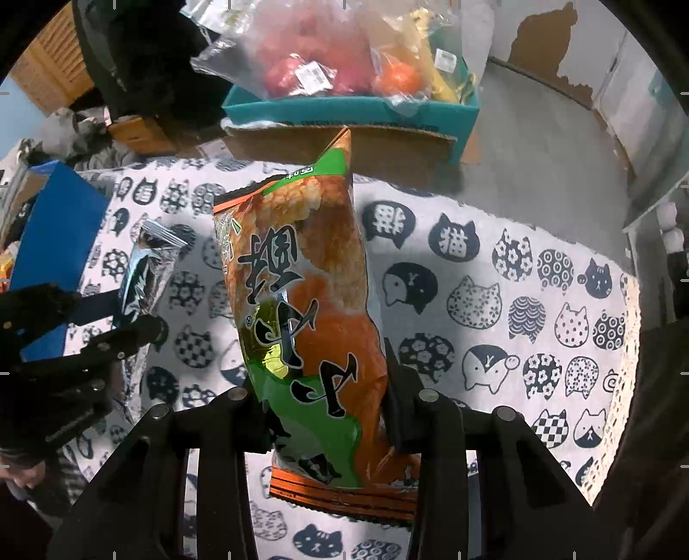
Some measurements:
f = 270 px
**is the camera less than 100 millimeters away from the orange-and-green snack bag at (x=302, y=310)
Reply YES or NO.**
YES

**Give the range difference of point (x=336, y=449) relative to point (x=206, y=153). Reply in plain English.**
Roughly -492 millimeters.

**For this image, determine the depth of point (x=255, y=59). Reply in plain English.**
Maybe 236 millimeters.

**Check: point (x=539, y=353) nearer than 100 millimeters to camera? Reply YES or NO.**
NO

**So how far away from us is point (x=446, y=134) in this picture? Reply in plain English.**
It's roughly 296 millimeters from the lens.

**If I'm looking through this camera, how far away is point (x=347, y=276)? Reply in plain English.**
The camera is 80 millimeters from point (x=347, y=276).

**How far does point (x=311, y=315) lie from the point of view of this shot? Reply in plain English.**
Estimated at 75 millimeters.

